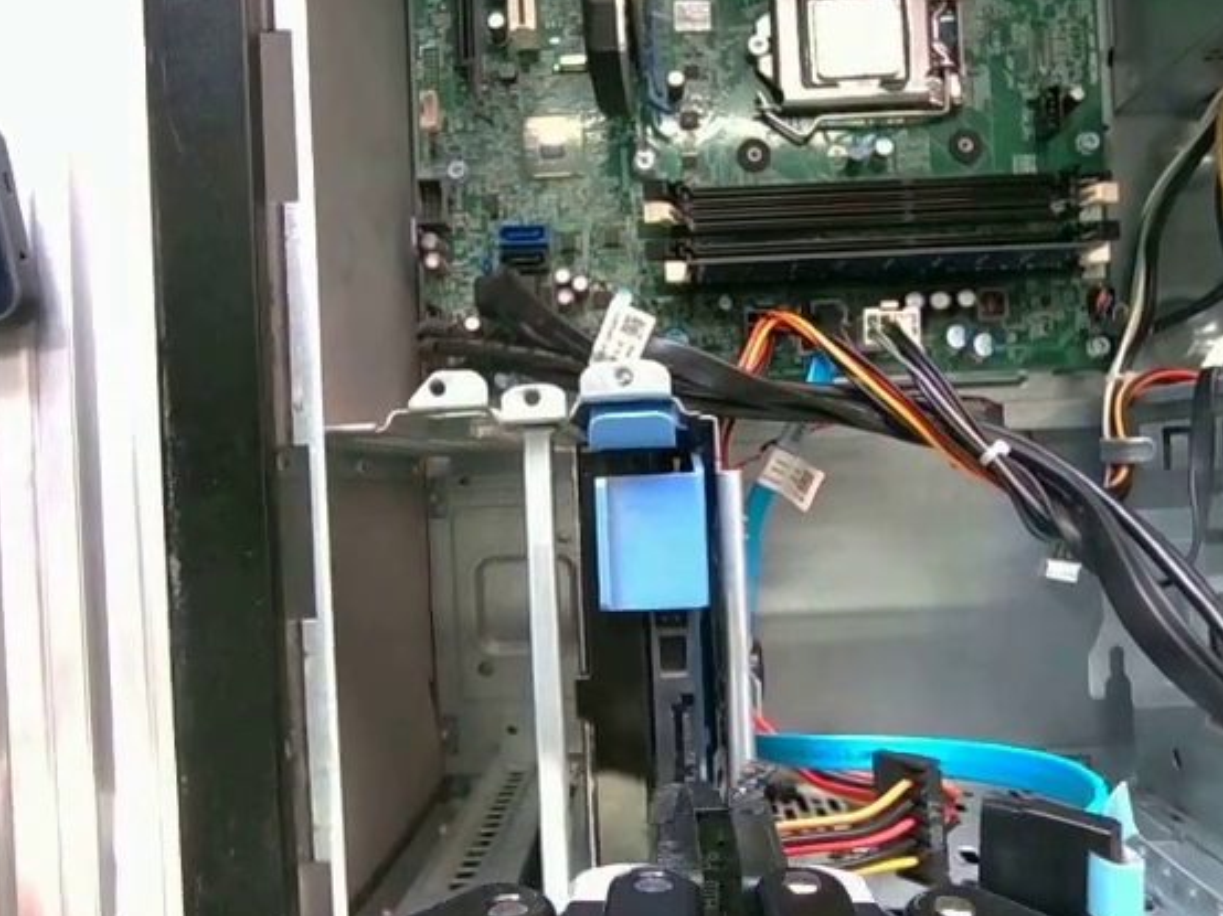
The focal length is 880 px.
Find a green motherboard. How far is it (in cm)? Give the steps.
Position in the image: (528, 151)
Opposite edges: (416, 156), (1107, 156)
Span in the image = 1107 - 416 = 691 px
Actual span ~ 24.7 cm
Distance from the camera = focal length * actual span / span in the image = 880 * 24.7 / 691 = 31.5 cm
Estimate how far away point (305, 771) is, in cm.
15.9
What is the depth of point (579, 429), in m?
0.175
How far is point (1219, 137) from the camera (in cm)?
29.0
